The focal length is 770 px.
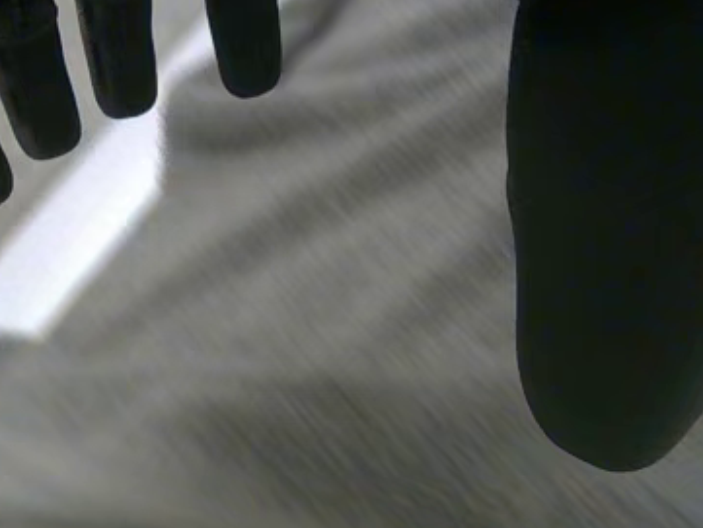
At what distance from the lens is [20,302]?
52.0cm

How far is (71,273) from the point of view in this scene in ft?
1.646

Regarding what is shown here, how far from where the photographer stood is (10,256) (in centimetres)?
61.7

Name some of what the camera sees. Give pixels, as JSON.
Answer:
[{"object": "towel", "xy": [407, 497]}]

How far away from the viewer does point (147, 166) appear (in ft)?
1.889

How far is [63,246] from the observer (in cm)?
55.4

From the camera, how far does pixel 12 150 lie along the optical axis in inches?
26.48

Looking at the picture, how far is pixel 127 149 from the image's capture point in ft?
2.109
